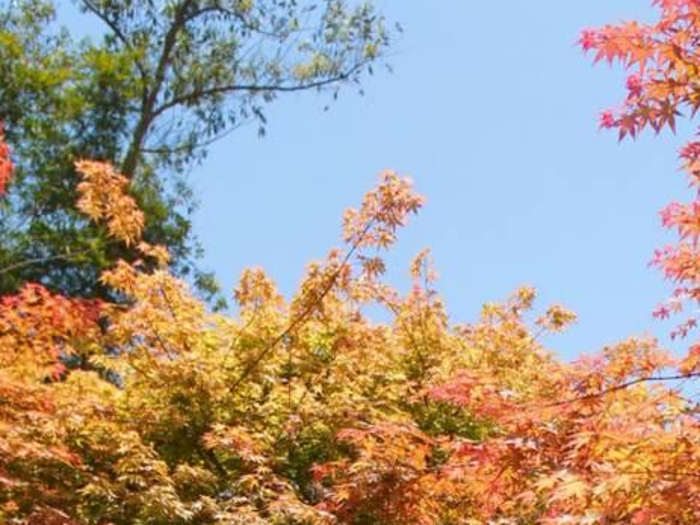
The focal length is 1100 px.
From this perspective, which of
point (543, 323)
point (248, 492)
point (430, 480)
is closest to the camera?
point (430, 480)

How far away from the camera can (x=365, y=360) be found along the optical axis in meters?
8.90

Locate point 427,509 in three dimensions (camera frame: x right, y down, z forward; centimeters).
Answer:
(49, 156, 693)

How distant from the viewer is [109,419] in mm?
8262

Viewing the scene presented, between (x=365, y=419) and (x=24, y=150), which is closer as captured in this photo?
(x=365, y=419)

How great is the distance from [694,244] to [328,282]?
3.53 metres

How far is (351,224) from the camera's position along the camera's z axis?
823 centimetres

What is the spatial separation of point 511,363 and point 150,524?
3.68 m

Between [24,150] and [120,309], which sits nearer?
[120,309]

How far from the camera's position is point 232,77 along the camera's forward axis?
58.9ft

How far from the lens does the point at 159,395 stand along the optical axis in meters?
8.38

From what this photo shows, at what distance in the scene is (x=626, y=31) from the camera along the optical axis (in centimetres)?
517

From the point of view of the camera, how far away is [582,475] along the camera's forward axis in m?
4.88

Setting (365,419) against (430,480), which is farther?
(365,419)

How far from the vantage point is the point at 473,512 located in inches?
302

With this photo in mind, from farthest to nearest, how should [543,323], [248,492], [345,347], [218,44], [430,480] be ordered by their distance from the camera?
1. [218,44]
2. [543,323]
3. [345,347]
4. [248,492]
5. [430,480]

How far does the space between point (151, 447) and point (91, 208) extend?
2143 millimetres

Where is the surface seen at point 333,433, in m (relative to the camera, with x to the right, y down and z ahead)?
(-0.12, 1.25, 8.08)

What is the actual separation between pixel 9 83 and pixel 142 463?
12.2 meters

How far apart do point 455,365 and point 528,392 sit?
0.67 m

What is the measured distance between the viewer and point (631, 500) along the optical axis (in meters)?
4.96

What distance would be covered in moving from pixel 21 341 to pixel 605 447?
504 centimetres

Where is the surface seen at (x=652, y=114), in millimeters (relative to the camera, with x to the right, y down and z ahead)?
(1400, -686, 5070)
